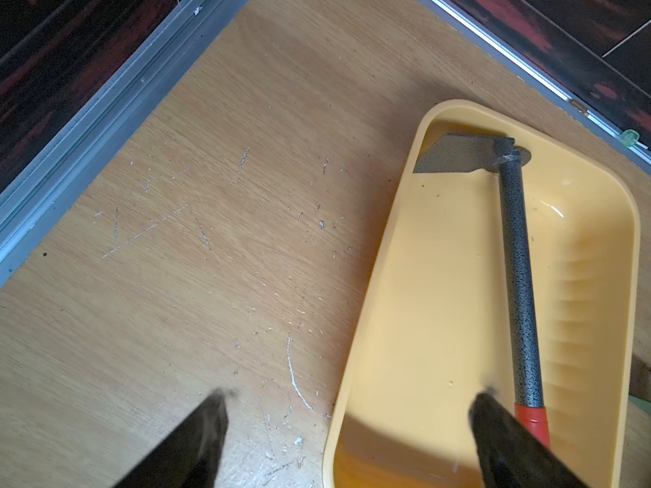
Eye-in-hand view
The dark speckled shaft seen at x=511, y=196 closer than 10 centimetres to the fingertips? No
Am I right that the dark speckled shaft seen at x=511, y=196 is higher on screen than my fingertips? Yes
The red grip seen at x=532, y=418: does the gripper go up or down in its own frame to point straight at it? Down
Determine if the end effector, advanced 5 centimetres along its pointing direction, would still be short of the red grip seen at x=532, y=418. Yes
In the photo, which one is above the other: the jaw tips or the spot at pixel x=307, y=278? The spot at pixel x=307, y=278
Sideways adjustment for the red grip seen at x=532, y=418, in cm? Right by 16.7 centimetres
